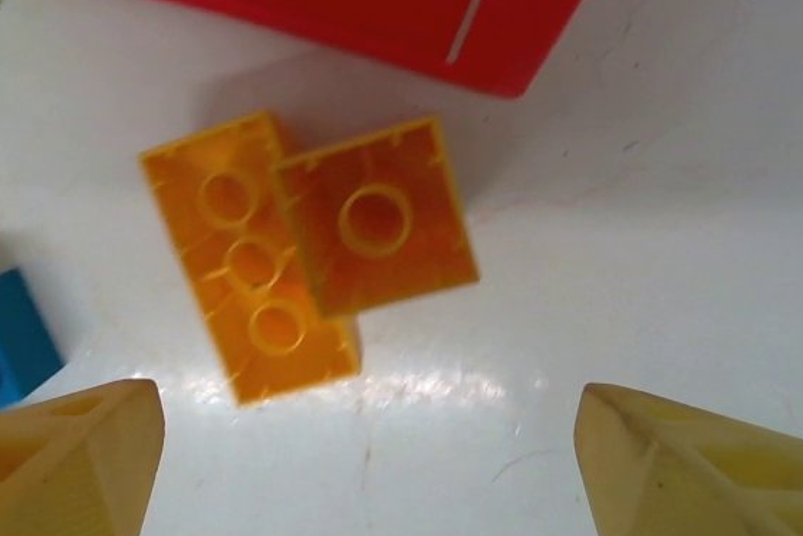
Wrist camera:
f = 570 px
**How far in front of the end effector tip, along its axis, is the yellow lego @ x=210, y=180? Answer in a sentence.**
Along where the gripper points, the separation between its tips and the yellow lego @ x=210, y=180 is 0.05 m.

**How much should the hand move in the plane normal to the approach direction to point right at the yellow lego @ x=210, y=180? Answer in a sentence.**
To point right at the yellow lego @ x=210, y=180, I need to shift 0.04 m left and 0.02 m up.

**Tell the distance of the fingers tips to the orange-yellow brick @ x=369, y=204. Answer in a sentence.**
The distance from the fingertips to the orange-yellow brick @ x=369, y=204 is 0.04 m.

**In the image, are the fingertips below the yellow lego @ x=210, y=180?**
Yes.

